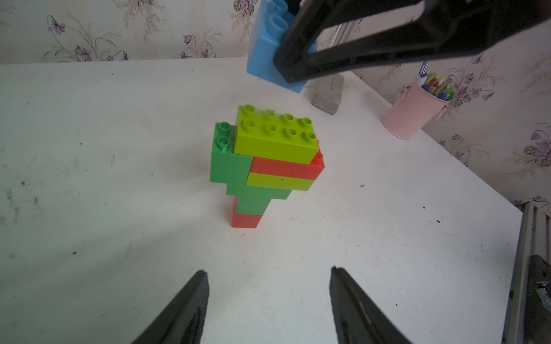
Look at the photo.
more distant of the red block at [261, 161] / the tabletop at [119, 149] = the tabletop
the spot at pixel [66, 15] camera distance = 315 mm
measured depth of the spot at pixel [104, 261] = 196 mm
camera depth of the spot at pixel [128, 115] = 307 mm
